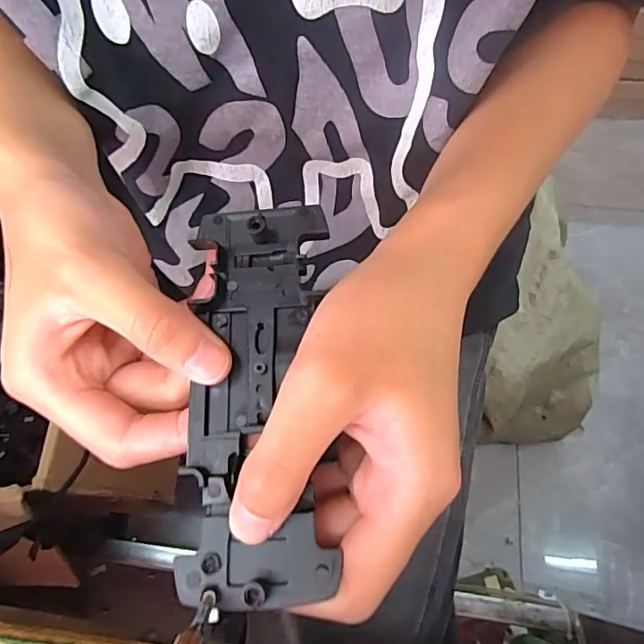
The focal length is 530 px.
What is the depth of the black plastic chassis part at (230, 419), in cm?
17.2
